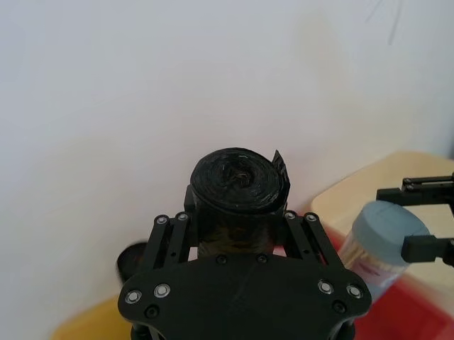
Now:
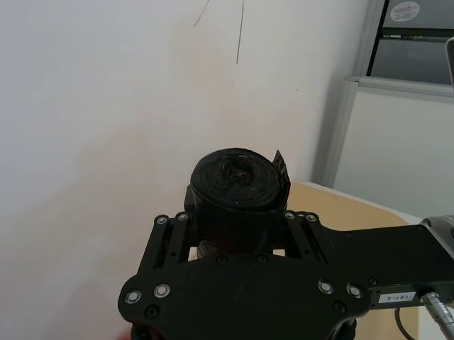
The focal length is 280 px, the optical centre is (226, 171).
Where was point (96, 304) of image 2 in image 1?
hidden
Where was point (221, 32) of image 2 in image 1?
[374, 32]
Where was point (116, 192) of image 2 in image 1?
[302, 124]
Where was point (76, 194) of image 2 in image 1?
[287, 118]
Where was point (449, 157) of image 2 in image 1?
out of view
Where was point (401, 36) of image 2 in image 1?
out of view
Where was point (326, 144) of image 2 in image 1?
out of view
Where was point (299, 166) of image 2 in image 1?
[431, 153]
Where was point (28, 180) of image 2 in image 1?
[274, 105]
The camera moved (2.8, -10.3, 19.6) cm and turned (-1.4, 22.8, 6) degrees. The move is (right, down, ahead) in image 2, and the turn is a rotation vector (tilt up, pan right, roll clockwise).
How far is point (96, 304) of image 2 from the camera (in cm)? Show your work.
Same point in image 1: hidden, so can't triangulate
Estimated depth ~ 24.8 cm
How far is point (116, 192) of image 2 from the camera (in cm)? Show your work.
Same point in image 1: (302, 124)
Lens distortion: small
Without the rotation = (302, 124) rotated by (1.4, -22.8, -6) degrees = (183, 116)
Parallax in y = 116 - 192 = -76 px
Pixels from centre = 116 - 171 = -55 px
Depth = (focal length * move down - pixels from centre * move ahead) / parallax = (280 * (-10.3) - (-55) * 19.6) / (-76) = (-2884 - (-1078)) / (-76) = -1806 / (-76) = 23.8 cm
